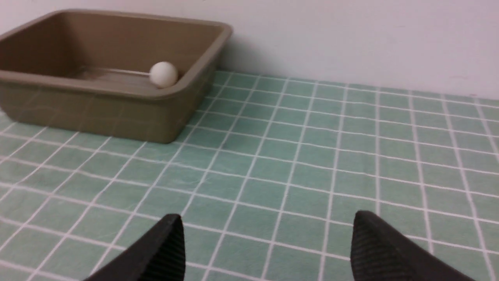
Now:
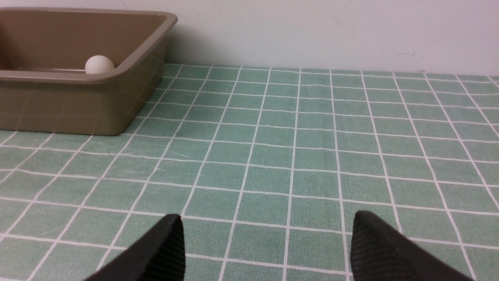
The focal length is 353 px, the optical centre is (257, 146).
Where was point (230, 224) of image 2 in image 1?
[268, 244]
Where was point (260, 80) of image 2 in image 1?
[306, 94]
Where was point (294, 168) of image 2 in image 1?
[333, 192]
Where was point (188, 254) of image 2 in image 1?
[227, 271]
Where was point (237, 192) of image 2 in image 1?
[277, 212]
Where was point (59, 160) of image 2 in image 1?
[115, 165]
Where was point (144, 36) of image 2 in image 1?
[197, 45]
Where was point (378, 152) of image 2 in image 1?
[420, 182]
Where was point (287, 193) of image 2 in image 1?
[325, 218]
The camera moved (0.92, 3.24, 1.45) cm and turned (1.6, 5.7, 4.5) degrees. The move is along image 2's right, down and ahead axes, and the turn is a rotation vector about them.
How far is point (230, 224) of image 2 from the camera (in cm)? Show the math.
Same point in image 1: (268, 244)
Lens distortion: small
With the camera's turn undone = (268, 244) rotated by (-1.6, -5.7, -4.5) degrees = (241, 255)
Shift in y = 255 - 224 = 31 px
Pixels from centre = 255 - 146 = 109 px
Depth = (focal length * move down - pixels from centre * move ahead) / shift = (353 * 3.24 - 109 * 1.45) / 31 = (1143.72 - 158.05) / 31 = 985.67 / 31 = 31.8 cm
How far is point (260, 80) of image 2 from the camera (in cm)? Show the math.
Same point in image 1: (306, 94)
Lens distortion: small
With the camera's turn undone = (306, 94) rotated by (-1.6, -5.7, -4.5) degrees = (267, 102)
Shift in y = 102 - 80 = 22 px
Pixels from centre = 102 - 146 = -44 px
Depth = (focal length * move down - pixels from centre * move ahead) / shift = (353 * 3.24 - (-44) * 1.45) / 22 = (1143.72 - (-63.8)) / 22 = 1207.52 / 22 = 54.9 cm
